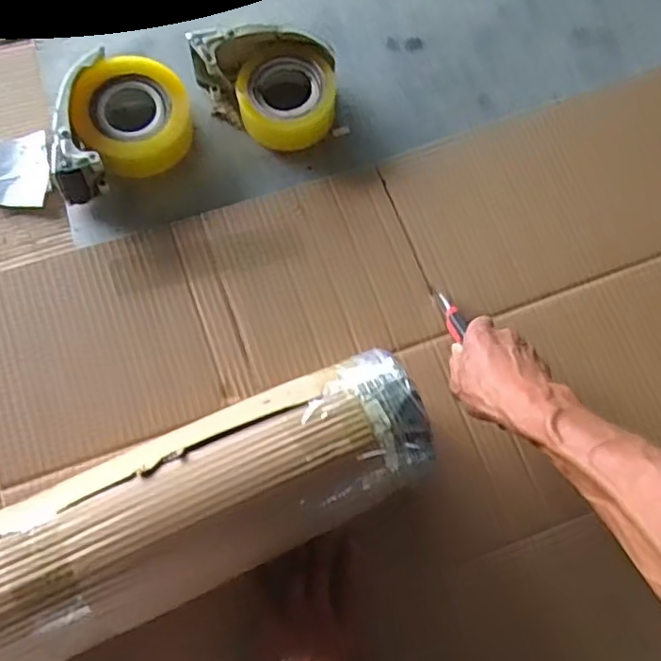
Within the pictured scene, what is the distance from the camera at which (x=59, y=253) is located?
62.3 cm

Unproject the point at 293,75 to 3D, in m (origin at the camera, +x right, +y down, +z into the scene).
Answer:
(-0.041, -0.281, 0.669)

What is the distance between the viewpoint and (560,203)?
0.684 m

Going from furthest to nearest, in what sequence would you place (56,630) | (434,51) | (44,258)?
(434,51)
(44,258)
(56,630)

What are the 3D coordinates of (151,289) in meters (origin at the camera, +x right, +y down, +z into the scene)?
(-0.187, -0.043, 0.633)

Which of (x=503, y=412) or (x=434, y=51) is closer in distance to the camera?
(x=503, y=412)

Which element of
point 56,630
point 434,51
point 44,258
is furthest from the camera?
point 434,51

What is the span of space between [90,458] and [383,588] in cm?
31.1

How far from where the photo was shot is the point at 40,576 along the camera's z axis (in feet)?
1.461

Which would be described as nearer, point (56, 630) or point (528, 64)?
point (56, 630)

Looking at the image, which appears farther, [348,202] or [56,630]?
[348,202]

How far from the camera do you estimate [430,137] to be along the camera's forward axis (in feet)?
2.303

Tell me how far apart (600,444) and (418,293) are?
11.41 inches

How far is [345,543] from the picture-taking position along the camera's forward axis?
0.585 meters

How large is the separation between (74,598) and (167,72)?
0.510 m

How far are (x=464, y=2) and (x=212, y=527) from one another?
0.673 metres

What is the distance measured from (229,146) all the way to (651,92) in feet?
1.652

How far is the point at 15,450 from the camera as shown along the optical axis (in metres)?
0.578

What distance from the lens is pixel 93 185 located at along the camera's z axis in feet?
2.120

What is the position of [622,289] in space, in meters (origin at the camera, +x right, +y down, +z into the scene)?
(0.317, -0.044, 0.658)

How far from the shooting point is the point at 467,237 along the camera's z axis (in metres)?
0.674

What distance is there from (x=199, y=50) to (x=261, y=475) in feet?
1.453

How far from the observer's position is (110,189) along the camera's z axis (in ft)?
2.163
